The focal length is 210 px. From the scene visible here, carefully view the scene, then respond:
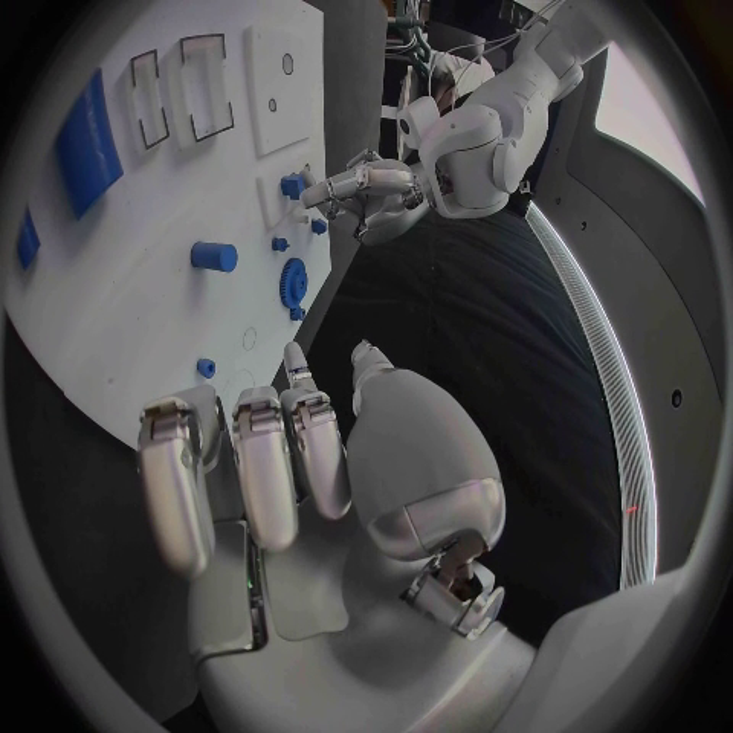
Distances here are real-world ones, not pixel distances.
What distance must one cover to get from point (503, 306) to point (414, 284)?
0.570m

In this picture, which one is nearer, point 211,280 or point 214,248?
point 214,248

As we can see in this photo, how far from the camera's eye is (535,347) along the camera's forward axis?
2.979 feet

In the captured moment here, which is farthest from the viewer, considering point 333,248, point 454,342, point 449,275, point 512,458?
point 449,275

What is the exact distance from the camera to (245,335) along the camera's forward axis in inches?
8.59

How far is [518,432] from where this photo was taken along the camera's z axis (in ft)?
2.185

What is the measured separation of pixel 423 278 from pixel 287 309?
924 mm

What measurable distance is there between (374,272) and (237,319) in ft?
3.022

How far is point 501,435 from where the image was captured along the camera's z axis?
66.8 cm

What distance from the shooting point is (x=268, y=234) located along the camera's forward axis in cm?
21.2

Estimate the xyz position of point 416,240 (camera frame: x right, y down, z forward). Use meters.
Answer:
(0.361, -0.671, 1.250)

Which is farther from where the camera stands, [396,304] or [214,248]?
[396,304]

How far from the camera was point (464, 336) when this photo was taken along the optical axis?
34.66 inches

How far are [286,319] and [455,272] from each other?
1137 mm

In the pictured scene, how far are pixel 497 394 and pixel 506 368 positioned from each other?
0.152 m

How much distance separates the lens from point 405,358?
0.793 meters

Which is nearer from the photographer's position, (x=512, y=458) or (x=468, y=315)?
(x=512, y=458)

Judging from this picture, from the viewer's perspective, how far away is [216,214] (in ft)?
0.429

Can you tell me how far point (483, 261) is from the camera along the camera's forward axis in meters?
1.262

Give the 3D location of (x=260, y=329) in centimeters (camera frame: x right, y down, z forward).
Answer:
(-13.1, -3.8, 24.6)

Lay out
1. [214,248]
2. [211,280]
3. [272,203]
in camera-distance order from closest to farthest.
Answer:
[214,248]
[211,280]
[272,203]

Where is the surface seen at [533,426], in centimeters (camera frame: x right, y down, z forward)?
(73.9, 21.0, 68.8)

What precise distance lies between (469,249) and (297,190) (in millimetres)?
1514
